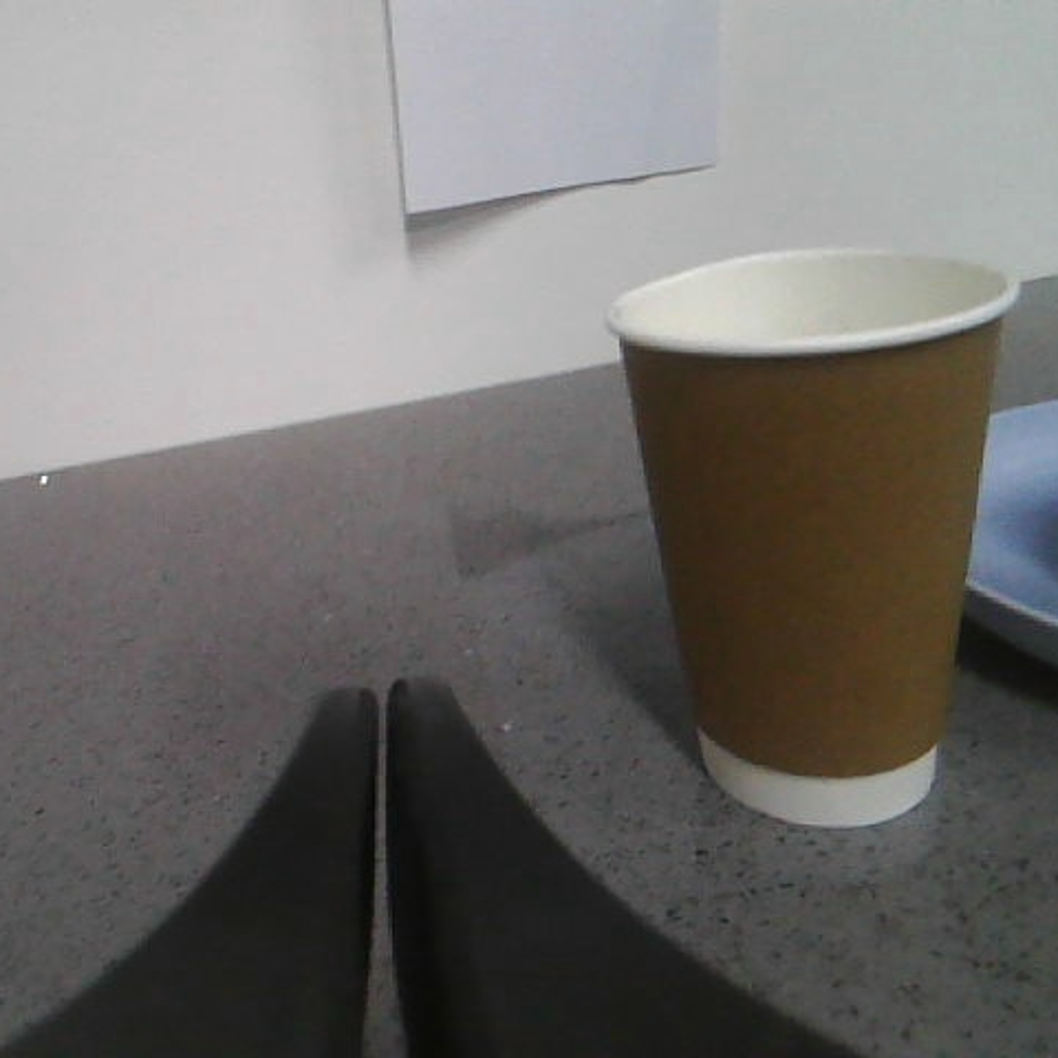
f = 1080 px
**Need to know how long the cup is before moving on. Reply in plain English.**
Taking its longest dimension, the cup measures about 14.6 centimeters.

